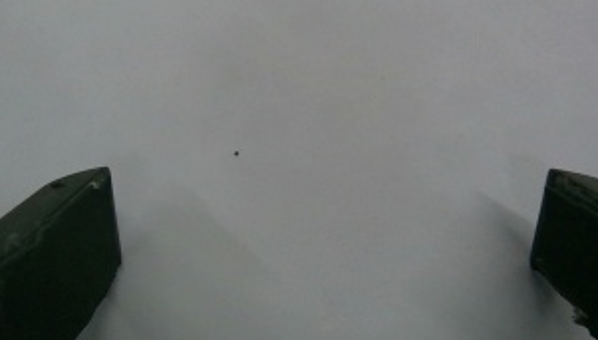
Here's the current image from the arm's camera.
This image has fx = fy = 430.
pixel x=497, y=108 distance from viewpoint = 11.7 cm
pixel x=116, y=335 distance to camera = 9.2 cm
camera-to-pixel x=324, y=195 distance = 10.6 cm
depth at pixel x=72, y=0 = 12.8 cm
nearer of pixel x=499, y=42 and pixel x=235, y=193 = pixel x=235, y=193
